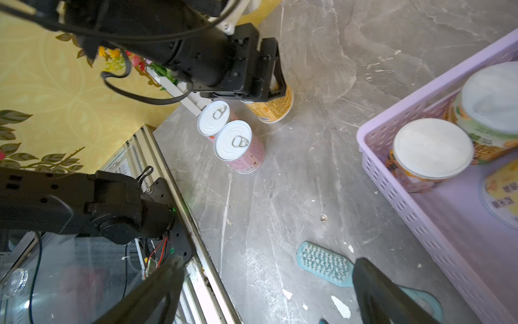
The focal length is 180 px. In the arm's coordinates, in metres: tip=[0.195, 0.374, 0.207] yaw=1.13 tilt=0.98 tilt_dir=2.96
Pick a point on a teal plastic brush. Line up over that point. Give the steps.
Teal plastic brush: at (322, 263)
Where the gripper would land: (312, 264)
Offset right in the picture ≈ 0.015 m
Offset up in the picture ≈ 0.001 m
Picture right, in the arm's axes = (cos(yaw), sin(yaw)) = (cos(1.13), sin(1.13)) = (0.427, 0.904)
Picture up, in the arm's axes = (-sin(yaw), cos(yaw)) = (-0.904, 0.427)
Move = offset right · picture right + offset up · picture up = 0.015 · (0.427, 0.904) + 0.001 · (-0.904, 0.427) = (0.006, 0.014) m
Goal = tip + move = (0.195, 0.374) + (0.006, 0.014) = (0.201, 0.388) m
Length of the move = √(0.006² + 0.014²) = 0.015 m
Lined up before the move (within 0.02 m)? 0.015 < 0.02, so yes
